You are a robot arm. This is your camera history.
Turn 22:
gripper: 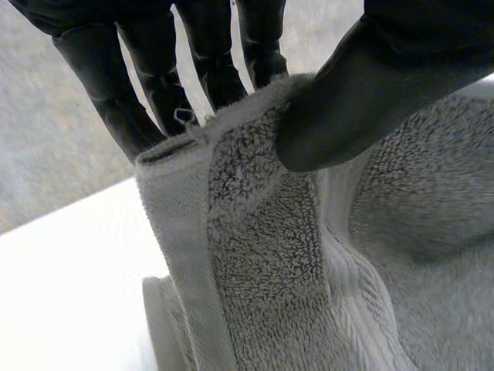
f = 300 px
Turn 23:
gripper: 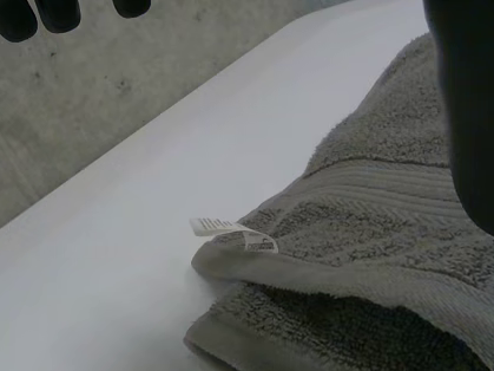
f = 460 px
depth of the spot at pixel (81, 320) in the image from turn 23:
12.7 in
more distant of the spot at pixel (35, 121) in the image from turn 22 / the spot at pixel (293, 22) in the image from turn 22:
the spot at pixel (293, 22) in the image from turn 22
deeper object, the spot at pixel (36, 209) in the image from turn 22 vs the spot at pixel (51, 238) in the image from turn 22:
the spot at pixel (36, 209) in the image from turn 22
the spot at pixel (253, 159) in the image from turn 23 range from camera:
17.3 in
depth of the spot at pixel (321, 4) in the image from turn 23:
40.5 in
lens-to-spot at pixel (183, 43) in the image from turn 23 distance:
31.1 in
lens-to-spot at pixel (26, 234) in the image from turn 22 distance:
20.0 in
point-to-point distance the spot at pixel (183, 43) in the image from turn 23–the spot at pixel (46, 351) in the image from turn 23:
23.7 in
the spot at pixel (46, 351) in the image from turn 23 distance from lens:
12.1 in
